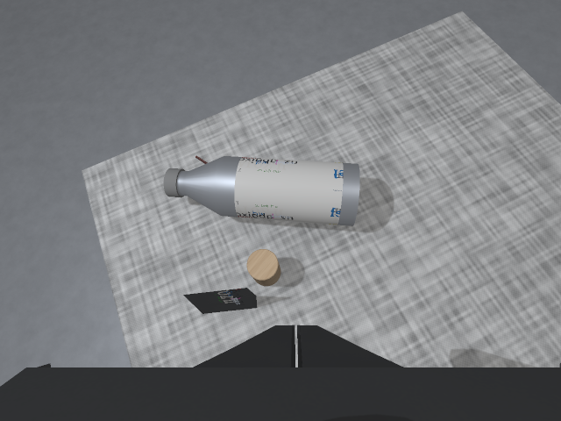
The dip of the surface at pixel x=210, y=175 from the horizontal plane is 26 degrees.
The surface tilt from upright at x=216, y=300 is 12 degrees.
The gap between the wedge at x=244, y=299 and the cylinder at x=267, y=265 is 1 cm.
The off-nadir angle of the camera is 22 degrees.
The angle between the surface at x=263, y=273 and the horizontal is 0 degrees.
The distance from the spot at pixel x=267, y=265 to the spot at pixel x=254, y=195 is 7 cm.
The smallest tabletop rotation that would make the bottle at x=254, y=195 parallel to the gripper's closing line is 6 degrees.
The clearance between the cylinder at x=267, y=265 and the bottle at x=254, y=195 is 3 cm.
